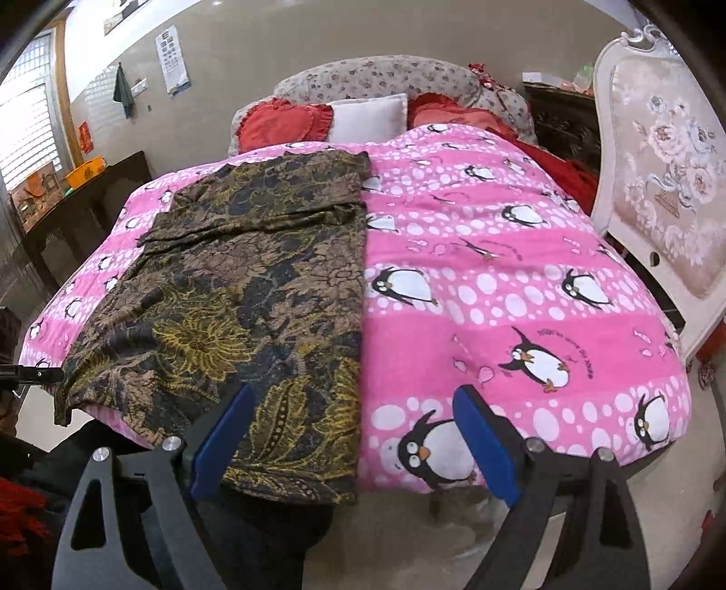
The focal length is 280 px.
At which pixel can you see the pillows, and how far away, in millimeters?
[368, 116], 832 millimeters

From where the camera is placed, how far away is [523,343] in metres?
0.197

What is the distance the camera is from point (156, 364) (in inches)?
7.50

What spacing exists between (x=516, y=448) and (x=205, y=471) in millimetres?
93

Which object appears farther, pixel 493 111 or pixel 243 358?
pixel 493 111

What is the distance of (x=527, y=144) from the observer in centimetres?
61.5

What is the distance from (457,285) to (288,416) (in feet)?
0.637

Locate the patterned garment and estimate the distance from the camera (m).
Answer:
[254,291], 0.274 m

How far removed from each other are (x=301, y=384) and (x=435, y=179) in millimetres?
391

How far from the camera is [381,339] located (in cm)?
20.3

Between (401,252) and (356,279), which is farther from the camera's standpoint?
(401,252)

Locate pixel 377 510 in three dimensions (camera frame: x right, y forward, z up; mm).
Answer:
(64, 535, -480)

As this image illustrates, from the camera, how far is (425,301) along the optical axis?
22.8 cm

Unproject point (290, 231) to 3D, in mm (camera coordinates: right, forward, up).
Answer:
(-82, 362, 106)

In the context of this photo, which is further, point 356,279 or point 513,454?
point 356,279

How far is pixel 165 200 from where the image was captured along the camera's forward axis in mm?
519

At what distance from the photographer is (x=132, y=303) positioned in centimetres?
27.3

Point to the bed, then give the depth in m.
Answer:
[522, 272], 0.240 m

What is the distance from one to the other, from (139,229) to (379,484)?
0.679m

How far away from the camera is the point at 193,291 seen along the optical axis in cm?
27.5
